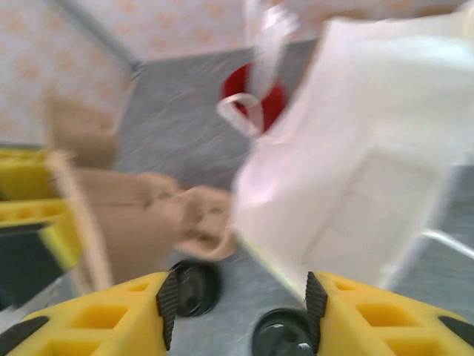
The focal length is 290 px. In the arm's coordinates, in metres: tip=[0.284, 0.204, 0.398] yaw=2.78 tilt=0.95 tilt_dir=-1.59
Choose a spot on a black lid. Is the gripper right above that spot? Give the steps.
Black lid: at (200, 282)
Where the gripper would land: (356, 297)
Error right in the image ≈ -0.233 m
Error up in the image ≈ 0.026 m
Image right, in the arm's axes = (cos(yaw), sin(yaw)) = (cos(2.78), sin(2.78)) = (-0.935, 0.354)
Image up, in the arm's axes = (-sin(yaw), cos(yaw)) = (-0.354, -0.935)
Move = error right × image right + error up × image up = -0.233 × (-0.935, 0.354) + 0.026 × (-0.354, -0.935) = (0.209, -0.107) m
New position = tip + move = (0.284, 0.204) + (0.209, -0.107) = (0.493, 0.097) m
Distance to move = √(0.209² + (-0.107)²) = 0.235 m
Lined up (within 0.02 m)? 0.235 ≥ 0.02, so no
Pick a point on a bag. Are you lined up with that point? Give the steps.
Bag: at (339, 198)
Where the gripper would land: (356, 297)
Error right in the image ≈ -0.003 m
Error up in the image ≈ 0.150 m
Image right, in the arm's axes = (cos(yaw), sin(yaw)) = (cos(2.78), sin(2.78)) = (-0.935, 0.354)
Image up, in the arm's axes = (-sin(yaw), cos(yaw)) = (-0.354, -0.935)
Move = error right × image right + error up × image up = -0.003 × (-0.935, 0.354) + 0.150 × (-0.354, -0.935) = (-0.050, -0.141) m
New position = tip + move = (0.284, 0.204) + (-0.050, -0.141) = (0.234, 0.063) m
Distance to move = √((-0.050)² + (-0.141)²) = 0.150 m
Lined up (within 0.02 m)? 0.150 ≥ 0.02, so no
